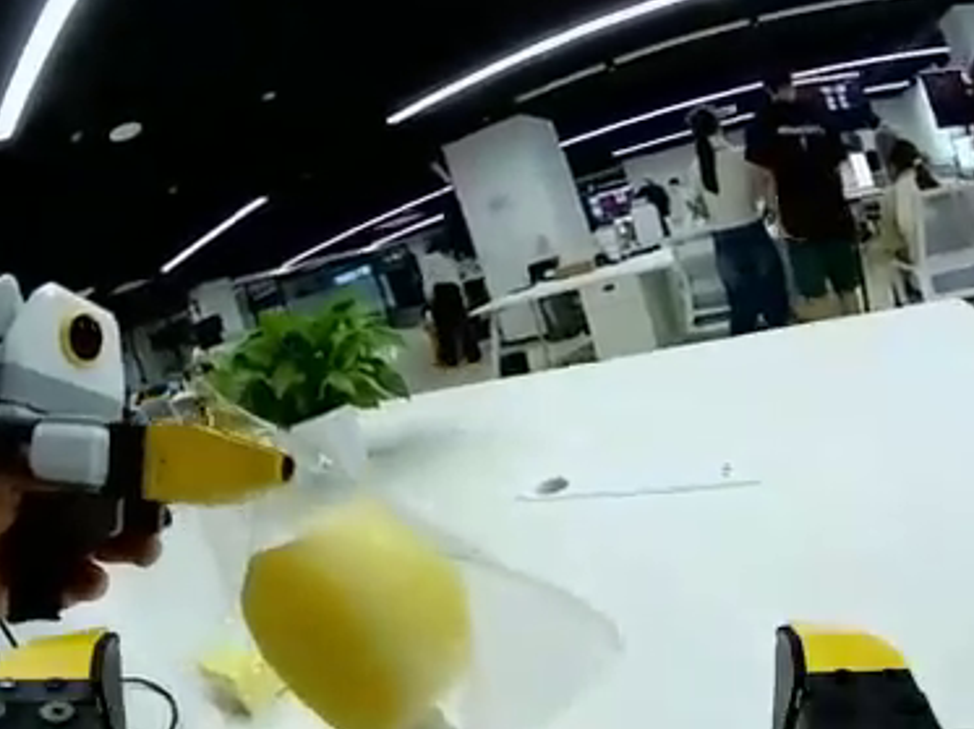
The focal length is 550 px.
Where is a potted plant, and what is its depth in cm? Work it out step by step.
Pixel: (293, 359)
Edge pixels: (257, 326), (375, 404)
Size in pixels = sqrt((375 - 257)^2 + (404 - 326)^2) = 141 px
Actual size ≈ 23.4 cm
Depth = focal length * actual size / size in pixels = 550 * 23.4 / 141 = 91.3 cm
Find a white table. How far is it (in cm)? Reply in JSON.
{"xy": [915, 484], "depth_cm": 35.4}
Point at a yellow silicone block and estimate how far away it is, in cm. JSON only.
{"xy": [356, 620], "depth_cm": 14.5}
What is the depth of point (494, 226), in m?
5.290
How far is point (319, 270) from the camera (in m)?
5.360
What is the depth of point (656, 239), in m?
4.685
